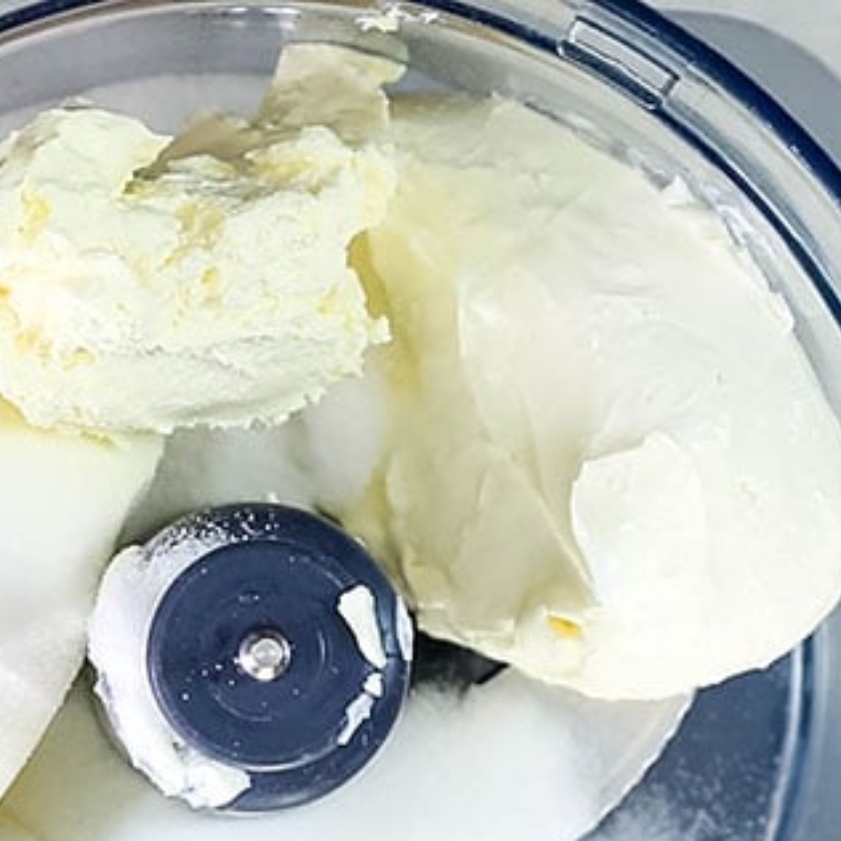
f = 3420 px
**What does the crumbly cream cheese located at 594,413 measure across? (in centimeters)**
I'd estimate 6.3 centimeters.

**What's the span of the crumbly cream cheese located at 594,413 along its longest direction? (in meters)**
I'd guess 0.092 meters.

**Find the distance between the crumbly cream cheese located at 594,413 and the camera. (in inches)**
It's about 18.9 inches away.

